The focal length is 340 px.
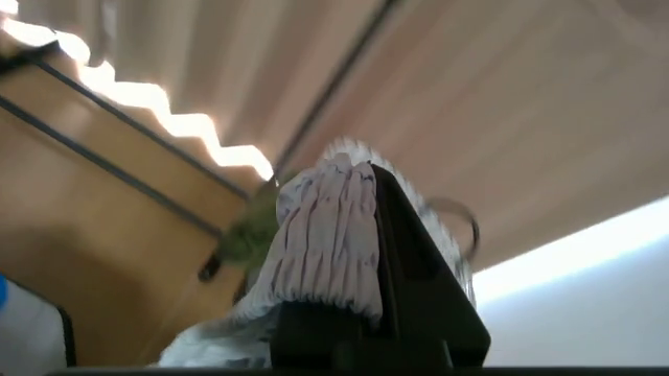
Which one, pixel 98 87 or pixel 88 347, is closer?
pixel 88 347

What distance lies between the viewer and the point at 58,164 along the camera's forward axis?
2.633ft

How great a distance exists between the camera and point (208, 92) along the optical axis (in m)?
0.99

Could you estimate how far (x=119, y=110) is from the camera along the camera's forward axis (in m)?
0.94

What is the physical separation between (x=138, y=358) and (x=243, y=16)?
80.3 centimetres

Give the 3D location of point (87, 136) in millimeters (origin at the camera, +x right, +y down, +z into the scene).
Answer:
(-627, -136, 864)

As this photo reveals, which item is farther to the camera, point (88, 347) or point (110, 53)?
point (110, 53)

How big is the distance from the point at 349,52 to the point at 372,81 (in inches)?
3.84

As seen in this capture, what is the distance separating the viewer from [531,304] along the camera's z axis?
0.96m

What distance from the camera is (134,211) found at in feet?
2.74

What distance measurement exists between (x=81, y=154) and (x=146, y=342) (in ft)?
1.60

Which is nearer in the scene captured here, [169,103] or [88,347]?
[88,347]

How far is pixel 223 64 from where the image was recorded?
91.8cm

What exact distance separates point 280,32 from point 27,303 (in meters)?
0.73

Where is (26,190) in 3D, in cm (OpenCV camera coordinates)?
(-67.8, 0.3, 74.7)

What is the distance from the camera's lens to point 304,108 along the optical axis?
99.0 centimetres

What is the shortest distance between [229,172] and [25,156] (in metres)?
0.47

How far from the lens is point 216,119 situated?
107.3cm

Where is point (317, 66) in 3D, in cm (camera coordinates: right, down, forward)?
(-3.7, -31.8, 87.7)

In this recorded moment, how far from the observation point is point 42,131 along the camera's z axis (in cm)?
81.8

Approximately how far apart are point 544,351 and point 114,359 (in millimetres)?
1009
